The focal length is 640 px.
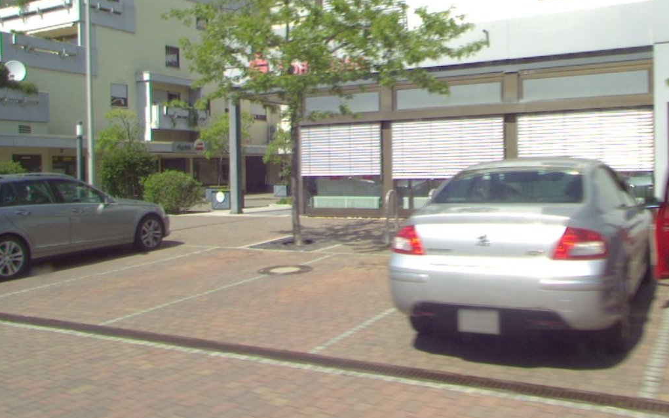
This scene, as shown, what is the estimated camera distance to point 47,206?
1011 centimetres

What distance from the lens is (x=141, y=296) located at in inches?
310

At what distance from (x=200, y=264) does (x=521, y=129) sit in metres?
7.84

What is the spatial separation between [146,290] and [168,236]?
4600 mm

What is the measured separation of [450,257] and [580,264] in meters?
0.91

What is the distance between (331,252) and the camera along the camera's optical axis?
10719 mm

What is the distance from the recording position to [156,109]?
122 feet

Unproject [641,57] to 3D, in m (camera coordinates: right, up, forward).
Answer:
(6.31, 3.00, 12.79)

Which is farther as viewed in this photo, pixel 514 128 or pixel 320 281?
pixel 514 128

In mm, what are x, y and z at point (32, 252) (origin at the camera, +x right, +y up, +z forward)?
(-4463, -607, 9820)

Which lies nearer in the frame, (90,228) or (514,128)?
(90,228)

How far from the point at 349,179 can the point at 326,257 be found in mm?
6885

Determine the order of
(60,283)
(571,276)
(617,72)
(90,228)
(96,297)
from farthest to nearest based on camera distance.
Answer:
(617,72), (90,228), (60,283), (96,297), (571,276)

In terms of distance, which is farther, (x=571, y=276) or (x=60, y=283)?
(x=60, y=283)

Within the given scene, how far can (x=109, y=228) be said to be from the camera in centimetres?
1098

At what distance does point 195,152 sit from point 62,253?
95.8ft

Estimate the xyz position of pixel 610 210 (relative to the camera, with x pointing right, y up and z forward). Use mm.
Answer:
(2143, -13, 4900)

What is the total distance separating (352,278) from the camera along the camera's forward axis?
8392 mm

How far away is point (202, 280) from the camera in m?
8.79

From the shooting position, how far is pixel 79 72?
34.4 metres

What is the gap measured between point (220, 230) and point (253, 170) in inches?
1471

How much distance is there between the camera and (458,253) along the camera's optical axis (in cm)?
469

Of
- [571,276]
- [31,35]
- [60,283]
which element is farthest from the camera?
[31,35]
